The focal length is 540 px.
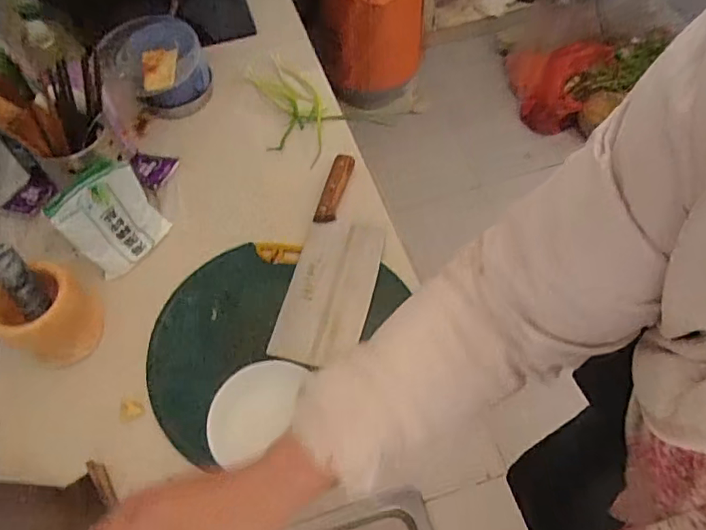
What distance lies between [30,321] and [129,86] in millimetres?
423

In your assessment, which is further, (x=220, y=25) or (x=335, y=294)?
(x=220, y=25)

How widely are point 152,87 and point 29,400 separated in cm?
44.2

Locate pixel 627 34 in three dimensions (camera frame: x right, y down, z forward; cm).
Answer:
(86.8, -73.0, 174.8)

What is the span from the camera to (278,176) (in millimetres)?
836

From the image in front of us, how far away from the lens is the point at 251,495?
1.138 ft

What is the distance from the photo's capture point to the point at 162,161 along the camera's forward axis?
794 millimetres

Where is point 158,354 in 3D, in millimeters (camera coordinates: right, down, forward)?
(-241, 111, 658)

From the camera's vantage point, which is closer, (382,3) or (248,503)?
(248,503)

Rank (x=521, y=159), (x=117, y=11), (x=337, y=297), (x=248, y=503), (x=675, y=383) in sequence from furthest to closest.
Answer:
1. (x=521, y=159)
2. (x=117, y=11)
3. (x=337, y=297)
4. (x=248, y=503)
5. (x=675, y=383)

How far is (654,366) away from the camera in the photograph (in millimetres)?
323

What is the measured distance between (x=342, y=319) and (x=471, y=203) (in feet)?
3.78

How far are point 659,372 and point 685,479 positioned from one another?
57mm

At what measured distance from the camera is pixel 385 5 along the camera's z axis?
1.44 meters

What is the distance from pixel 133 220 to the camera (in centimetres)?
70.8

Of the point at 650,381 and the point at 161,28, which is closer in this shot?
the point at 650,381

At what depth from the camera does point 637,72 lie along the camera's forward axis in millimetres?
1751

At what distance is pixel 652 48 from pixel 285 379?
1.80 metres

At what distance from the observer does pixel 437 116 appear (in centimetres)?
176.0

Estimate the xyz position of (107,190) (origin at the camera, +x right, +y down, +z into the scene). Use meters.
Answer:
(-0.309, -0.094, 0.666)

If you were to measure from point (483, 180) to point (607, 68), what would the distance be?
20.04 inches

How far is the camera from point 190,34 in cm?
87.2

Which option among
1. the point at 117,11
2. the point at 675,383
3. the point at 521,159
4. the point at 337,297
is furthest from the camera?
the point at 521,159
